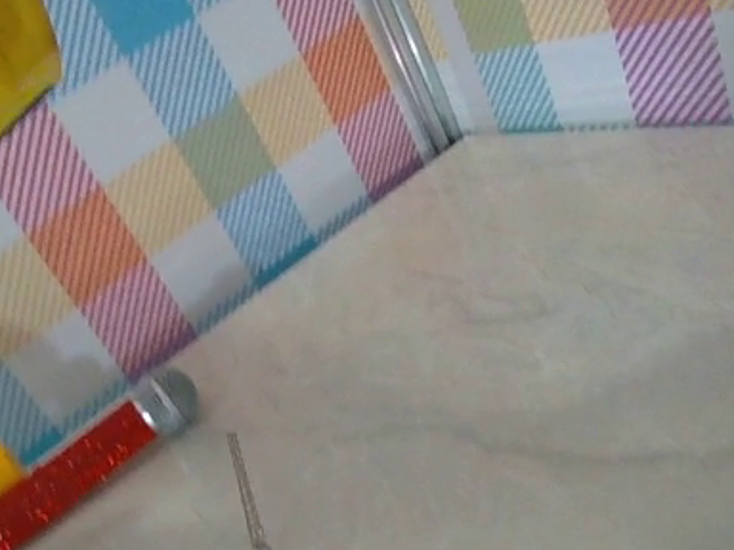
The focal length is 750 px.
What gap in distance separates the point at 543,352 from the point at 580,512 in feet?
0.433

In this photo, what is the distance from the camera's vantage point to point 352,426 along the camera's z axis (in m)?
0.487

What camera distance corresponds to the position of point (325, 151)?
2.795 ft

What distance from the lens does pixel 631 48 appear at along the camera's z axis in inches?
26.96

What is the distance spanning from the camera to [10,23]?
14.8 cm

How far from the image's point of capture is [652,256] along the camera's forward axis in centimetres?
51.1

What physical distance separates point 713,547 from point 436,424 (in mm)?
171

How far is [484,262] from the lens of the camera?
60.0cm

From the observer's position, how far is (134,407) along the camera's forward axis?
0.549 meters

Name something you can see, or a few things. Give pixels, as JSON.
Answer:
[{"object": "key", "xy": [257, 528]}]

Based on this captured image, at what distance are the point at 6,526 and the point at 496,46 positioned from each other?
2.090 feet

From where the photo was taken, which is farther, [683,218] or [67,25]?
[67,25]

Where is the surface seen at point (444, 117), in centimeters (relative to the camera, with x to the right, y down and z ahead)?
(8.6, -18.1, 90.6)

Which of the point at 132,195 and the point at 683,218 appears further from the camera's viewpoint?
the point at 132,195

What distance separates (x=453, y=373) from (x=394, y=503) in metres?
0.109

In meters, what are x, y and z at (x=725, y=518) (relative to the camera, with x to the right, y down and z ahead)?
(0.148, 0.102, 0.326)

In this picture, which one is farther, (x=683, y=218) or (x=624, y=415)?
(x=683, y=218)

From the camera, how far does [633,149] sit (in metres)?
0.656
